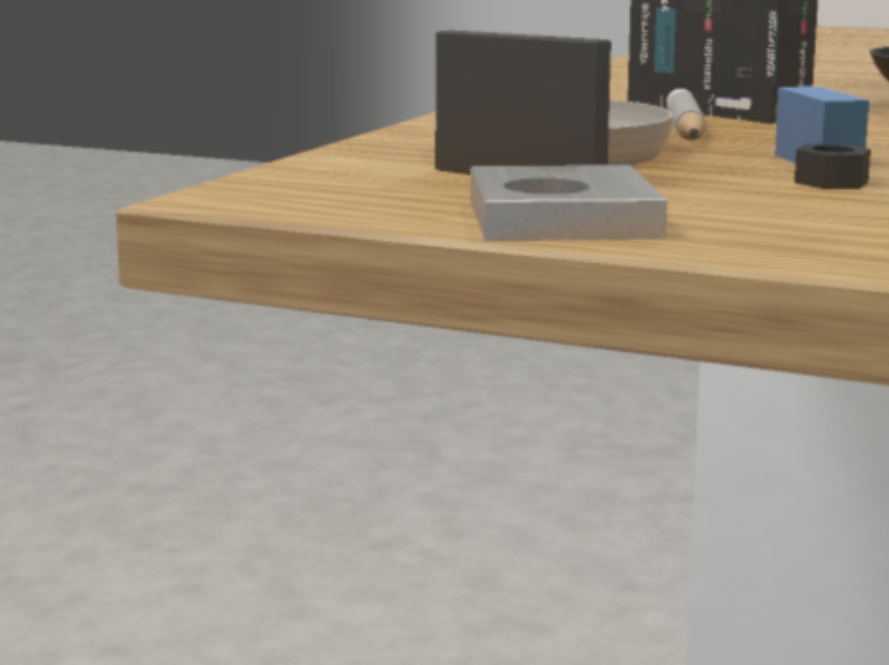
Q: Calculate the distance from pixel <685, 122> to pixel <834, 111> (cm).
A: 9.1 centimetres.
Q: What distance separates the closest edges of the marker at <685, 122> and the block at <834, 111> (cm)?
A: 3.5 centimetres.
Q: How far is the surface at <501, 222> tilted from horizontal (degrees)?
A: 90 deg.
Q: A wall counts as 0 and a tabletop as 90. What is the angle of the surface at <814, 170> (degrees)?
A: 0 deg.
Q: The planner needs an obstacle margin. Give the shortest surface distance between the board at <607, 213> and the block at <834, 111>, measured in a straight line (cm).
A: 10.2 centimetres.
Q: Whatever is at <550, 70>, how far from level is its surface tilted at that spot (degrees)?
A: 90 deg.
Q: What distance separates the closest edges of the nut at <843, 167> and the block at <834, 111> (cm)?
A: 0.7 centimetres.
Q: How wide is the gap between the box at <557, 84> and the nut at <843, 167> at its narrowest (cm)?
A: 7.5 centimetres.
